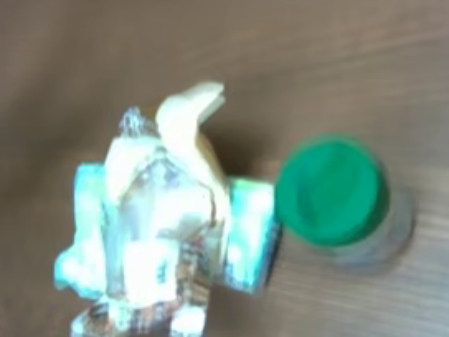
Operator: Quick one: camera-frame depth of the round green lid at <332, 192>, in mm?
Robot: 313 millimetres
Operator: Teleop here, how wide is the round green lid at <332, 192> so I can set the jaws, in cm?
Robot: 6.7 centimetres
